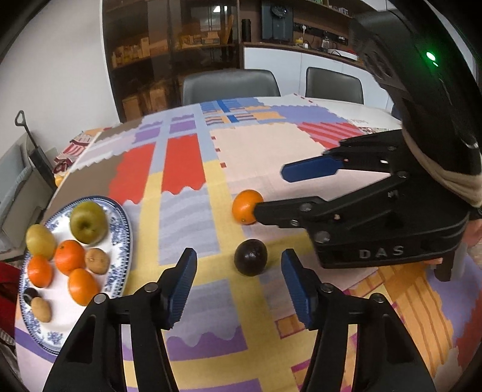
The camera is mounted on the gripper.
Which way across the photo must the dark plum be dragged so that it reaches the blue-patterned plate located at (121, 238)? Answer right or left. left
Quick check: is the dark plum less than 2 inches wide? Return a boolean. true
